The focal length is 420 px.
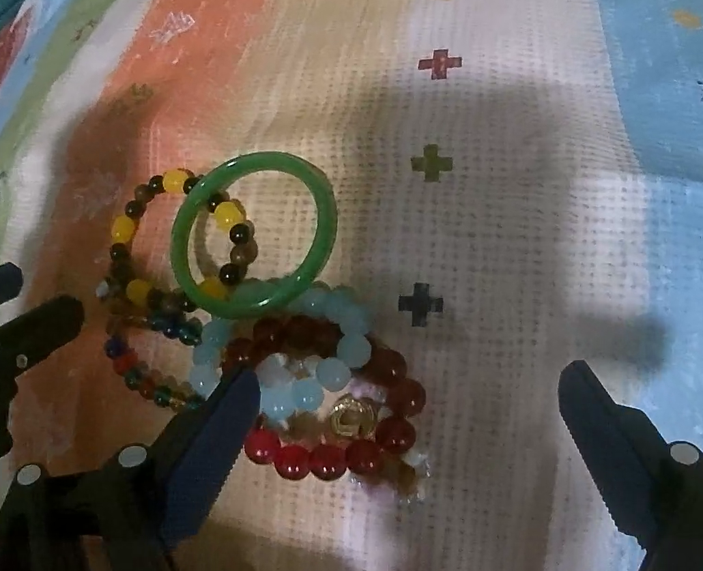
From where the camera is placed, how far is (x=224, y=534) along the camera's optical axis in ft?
0.49

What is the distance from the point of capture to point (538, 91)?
0.15m

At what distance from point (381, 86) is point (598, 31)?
11.6 centimetres

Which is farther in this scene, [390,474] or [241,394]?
[390,474]

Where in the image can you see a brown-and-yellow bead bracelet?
[123, 227]

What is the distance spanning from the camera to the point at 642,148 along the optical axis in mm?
135

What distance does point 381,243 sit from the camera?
0.521ft

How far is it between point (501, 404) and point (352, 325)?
59 mm

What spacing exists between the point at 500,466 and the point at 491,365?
37 mm

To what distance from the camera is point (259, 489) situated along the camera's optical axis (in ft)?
0.49

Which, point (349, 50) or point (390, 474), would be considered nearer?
point (390, 474)

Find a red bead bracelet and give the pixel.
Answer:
[335,460]

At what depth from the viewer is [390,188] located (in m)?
0.16

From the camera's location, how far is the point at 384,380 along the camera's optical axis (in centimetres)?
14.4

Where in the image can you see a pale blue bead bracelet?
[348,343]

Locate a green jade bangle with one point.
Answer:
(321, 217)

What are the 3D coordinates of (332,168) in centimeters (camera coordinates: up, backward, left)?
(4.9, -17.2, 0.9)

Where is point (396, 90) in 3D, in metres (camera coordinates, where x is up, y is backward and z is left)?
(0.087, -0.173, -0.018)

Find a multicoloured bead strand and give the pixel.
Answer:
[134, 368]

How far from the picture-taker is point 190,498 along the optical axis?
7.3cm

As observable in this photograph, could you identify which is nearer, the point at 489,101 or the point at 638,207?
the point at 638,207
